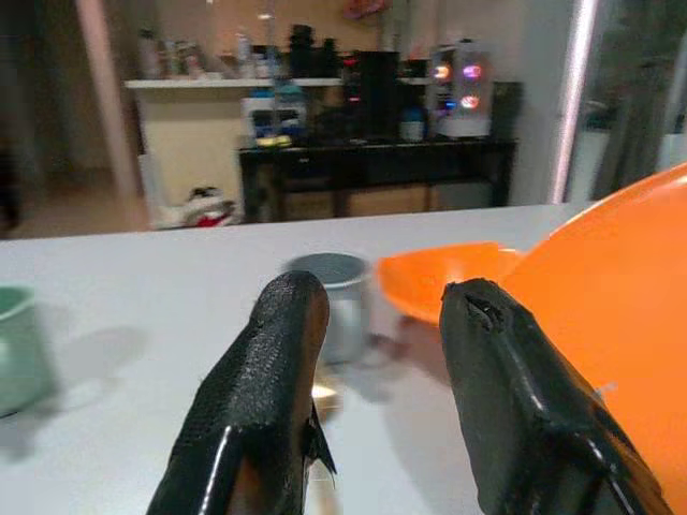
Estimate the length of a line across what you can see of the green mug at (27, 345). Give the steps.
True size ≈ 9.1 cm
Opposite edges: (27, 289), (27, 405)
Size in the image = 405 − 289 = 116 px
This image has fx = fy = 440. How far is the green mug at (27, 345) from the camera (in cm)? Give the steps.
Depth = focal length × true size / size in the image = 440 × 9.1 / 116 = 34.5 cm
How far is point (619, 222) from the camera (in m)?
0.257
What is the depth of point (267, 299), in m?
0.081
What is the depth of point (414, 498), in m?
0.257
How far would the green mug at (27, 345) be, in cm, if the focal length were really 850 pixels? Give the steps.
Depth = focal length × true size / size in the image = 850 × 9.1 / 116 = 66.7 cm
